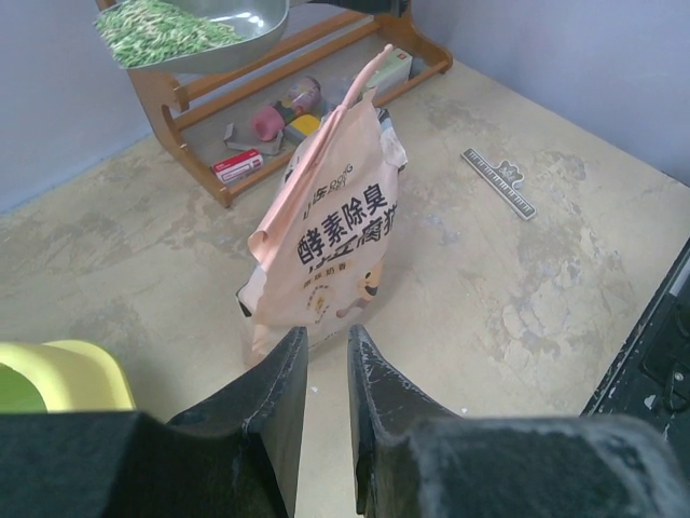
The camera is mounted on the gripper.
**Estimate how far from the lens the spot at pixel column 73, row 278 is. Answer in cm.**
52.0 centimeters

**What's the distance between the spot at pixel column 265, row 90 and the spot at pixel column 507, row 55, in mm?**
442 millimeters

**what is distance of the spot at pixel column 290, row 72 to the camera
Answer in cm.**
72.8 centimeters

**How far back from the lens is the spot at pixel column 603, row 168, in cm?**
66.4 centimeters

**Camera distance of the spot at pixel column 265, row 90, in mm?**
707 millimeters

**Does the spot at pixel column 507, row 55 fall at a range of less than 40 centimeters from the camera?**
no

